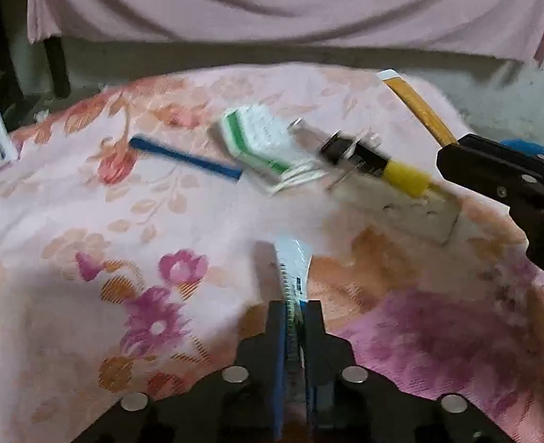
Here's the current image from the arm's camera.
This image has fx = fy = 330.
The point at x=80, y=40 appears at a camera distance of 0.889 meters.
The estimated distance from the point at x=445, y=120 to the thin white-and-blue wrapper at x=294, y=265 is 0.208 meters.
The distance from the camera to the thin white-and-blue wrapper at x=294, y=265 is 0.130 meters.
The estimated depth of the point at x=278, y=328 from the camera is 0.100 meters.
